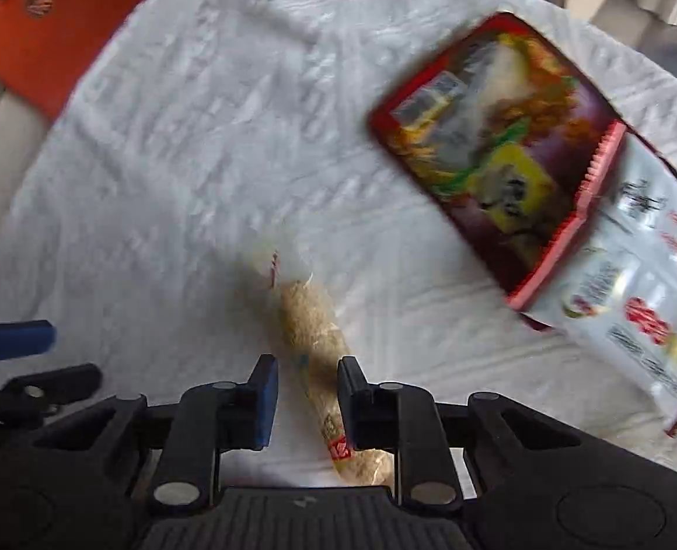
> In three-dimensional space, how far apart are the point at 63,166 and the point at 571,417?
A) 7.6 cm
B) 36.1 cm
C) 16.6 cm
B
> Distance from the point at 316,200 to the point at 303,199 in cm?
0.7 cm
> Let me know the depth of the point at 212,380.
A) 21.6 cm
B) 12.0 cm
A
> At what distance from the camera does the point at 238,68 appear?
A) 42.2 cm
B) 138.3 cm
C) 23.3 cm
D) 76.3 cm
C
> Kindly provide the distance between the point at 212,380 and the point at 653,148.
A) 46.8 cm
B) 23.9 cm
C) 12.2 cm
B
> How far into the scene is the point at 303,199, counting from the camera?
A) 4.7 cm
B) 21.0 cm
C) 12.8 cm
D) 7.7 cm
B
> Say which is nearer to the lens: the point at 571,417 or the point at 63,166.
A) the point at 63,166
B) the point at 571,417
B
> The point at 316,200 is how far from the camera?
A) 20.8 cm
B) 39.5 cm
A
